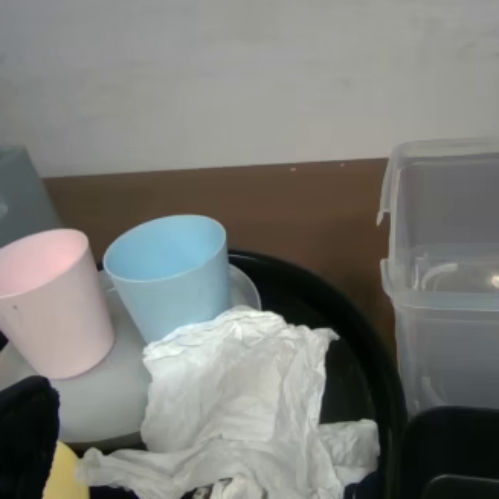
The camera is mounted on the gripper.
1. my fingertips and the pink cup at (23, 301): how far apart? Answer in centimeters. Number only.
25
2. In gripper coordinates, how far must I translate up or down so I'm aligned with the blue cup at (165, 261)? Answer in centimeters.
down 10
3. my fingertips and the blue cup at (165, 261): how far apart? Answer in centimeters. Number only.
27
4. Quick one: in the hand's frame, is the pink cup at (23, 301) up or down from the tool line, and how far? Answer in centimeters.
down 9
